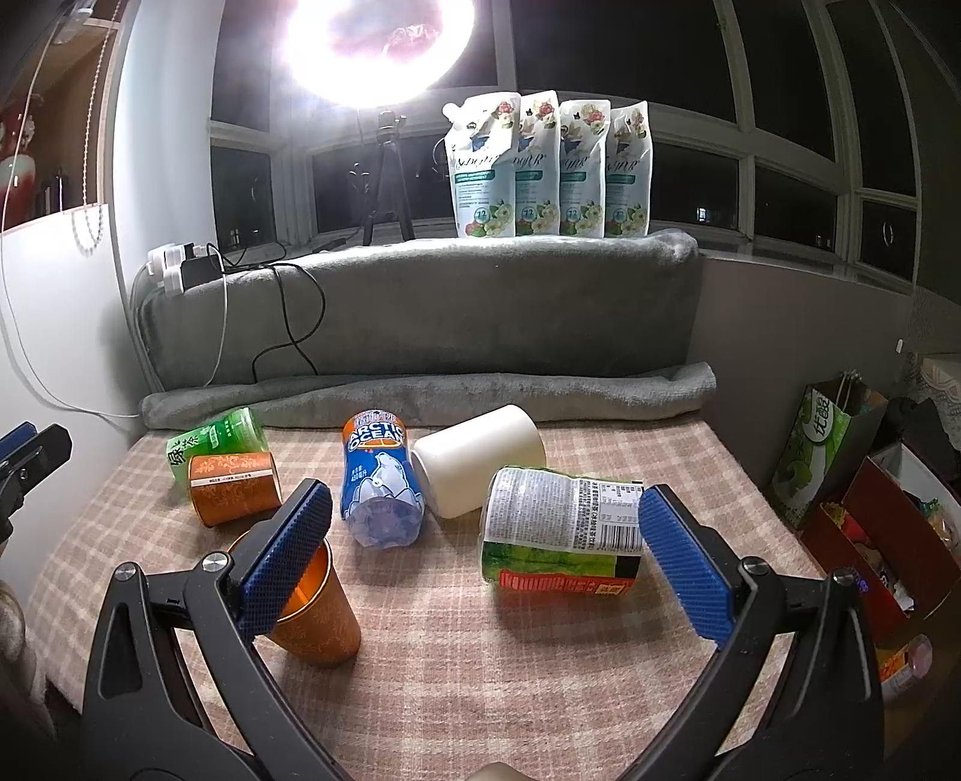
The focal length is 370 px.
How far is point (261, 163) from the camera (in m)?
0.859
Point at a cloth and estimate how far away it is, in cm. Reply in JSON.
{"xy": [292, 402], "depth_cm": 41.2}
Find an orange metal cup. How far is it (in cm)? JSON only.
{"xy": [318, 627], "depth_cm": 14.8}
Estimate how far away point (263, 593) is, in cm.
6.3
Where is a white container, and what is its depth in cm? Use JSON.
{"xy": [455, 462], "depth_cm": 26.9}
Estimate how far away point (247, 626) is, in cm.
5.2
